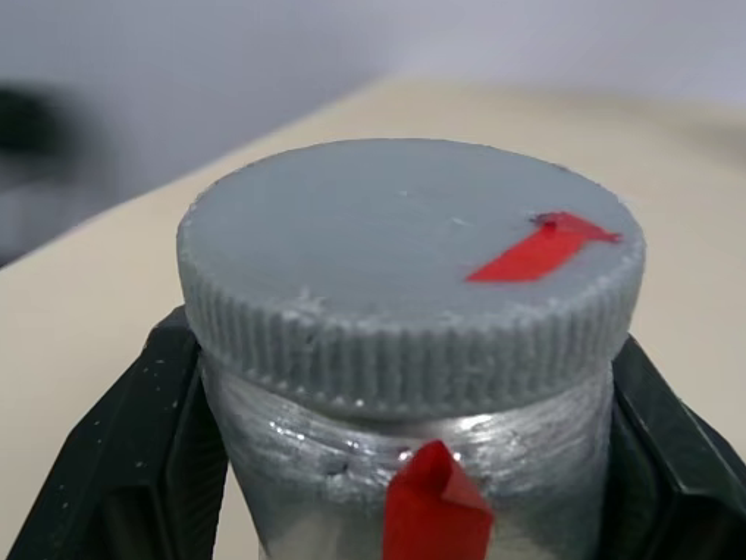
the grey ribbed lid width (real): 47 mm
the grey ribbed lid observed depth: 58 mm
